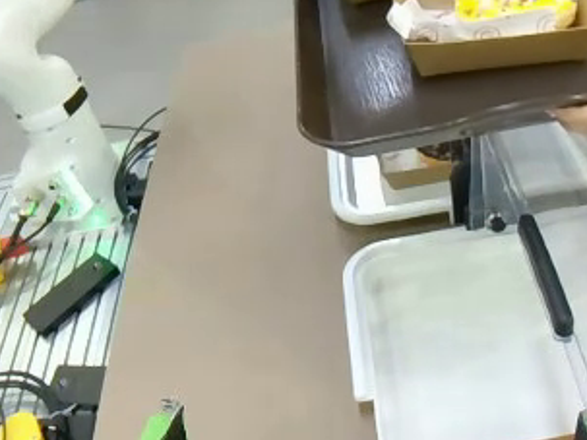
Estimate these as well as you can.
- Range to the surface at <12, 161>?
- Approx. 282.7 cm.
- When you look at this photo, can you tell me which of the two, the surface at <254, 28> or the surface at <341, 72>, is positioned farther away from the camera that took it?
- The surface at <254, 28>.
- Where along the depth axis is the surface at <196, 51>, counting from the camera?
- Approx. 116.8 cm.
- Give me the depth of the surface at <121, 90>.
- Approx. 300.9 cm.
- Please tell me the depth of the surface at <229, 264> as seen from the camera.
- Approx. 75.4 cm.
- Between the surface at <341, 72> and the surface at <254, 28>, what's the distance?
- Approx. 274.4 cm.
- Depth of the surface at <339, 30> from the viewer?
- Approx. 59.1 cm.
